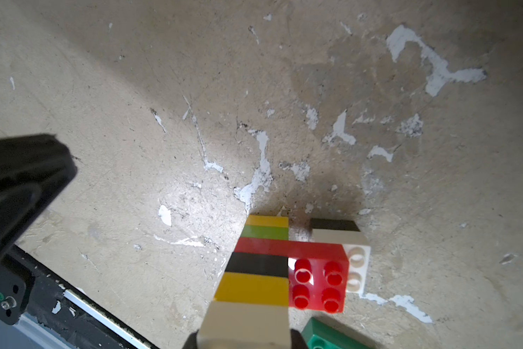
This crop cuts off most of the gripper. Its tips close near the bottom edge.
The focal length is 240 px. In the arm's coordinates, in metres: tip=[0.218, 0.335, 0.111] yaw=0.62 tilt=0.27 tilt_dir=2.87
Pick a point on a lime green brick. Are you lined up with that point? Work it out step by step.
Lime green brick: pixel (278, 233)
Where the gripper would land: (242, 345)
Gap right in the picture ≈ 0.012 m
Gap up in the picture ≈ 0.020 m
Picture right, in the arm's axes = (cos(yaw), sin(yaw)) = (cos(0.62), sin(0.62)) = (0.814, 0.581)
Picture up, in the arm's axes = (-sin(yaw), cos(yaw)) = (-0.581, 0.814)
Move = gap right · picture right + gap up · picture up = 0.012 · (0.814, 0.581) + 0.020 · (-0.581, 0.814) = (-0.002, 0.023) m
New position = tip + move = (0.218, 0.335) + (-0.002, 0.023) = (0.216, 0.358) m
Distance to move = √((-0.002)² + 0.023²) = 0.023 m
Lined up (within 0.02 m)? 0.023 ≥ 0.02, so no
